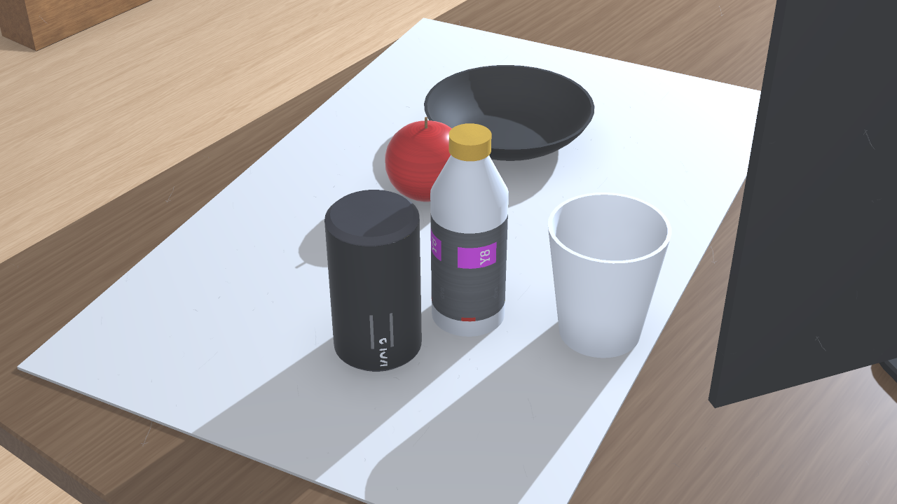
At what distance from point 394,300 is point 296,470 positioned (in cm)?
13.5

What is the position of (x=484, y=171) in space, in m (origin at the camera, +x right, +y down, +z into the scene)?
(0.025, -0.056, 0.857)

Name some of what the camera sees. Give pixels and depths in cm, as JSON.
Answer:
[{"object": "can", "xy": [374, 279], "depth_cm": 83.8}, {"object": "bowl", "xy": [514, 108], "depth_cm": 119.5}]

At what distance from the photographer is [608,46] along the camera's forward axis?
4.334ft

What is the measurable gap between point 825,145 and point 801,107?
1.35 inches

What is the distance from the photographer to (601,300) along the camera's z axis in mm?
864

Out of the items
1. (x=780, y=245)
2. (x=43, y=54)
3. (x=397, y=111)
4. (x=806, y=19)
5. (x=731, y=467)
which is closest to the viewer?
(x=806, y=19)

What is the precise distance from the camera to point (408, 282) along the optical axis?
85.5 cm

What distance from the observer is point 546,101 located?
3.900ft

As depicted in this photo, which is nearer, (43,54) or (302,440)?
(302,440)

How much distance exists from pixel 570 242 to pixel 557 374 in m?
0.10

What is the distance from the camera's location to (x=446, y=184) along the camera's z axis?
863 millimetres

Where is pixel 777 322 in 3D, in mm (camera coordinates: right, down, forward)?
(195, 42, 722)

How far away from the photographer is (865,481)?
810mm

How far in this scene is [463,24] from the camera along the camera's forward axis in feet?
4.47

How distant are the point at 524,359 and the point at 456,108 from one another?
0.35 meters

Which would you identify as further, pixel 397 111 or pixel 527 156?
pixel 397 111

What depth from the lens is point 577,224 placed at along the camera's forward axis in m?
0.91
